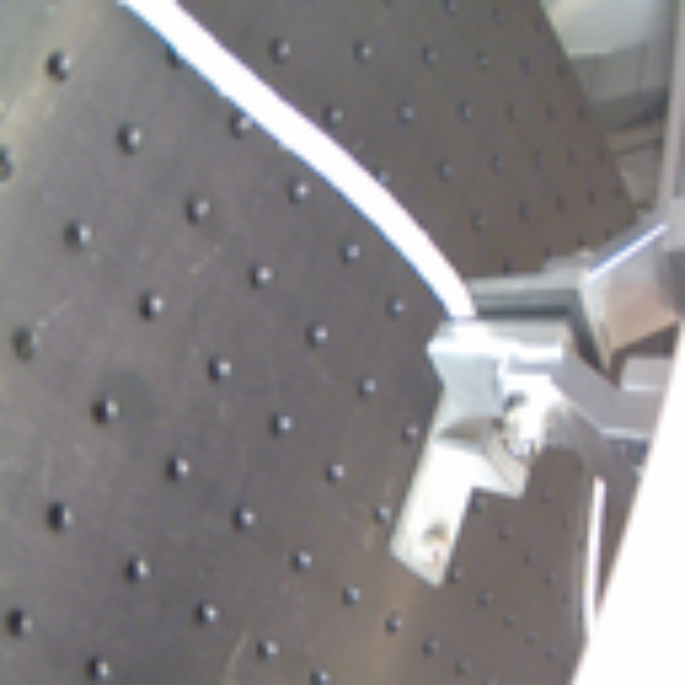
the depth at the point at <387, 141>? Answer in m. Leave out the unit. 0.194
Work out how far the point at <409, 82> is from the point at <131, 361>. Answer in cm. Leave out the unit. 12.6
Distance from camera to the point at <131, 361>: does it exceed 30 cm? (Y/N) N
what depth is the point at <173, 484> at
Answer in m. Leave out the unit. 0.150
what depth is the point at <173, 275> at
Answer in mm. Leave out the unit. 149
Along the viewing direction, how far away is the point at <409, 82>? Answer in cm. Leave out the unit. 20.0
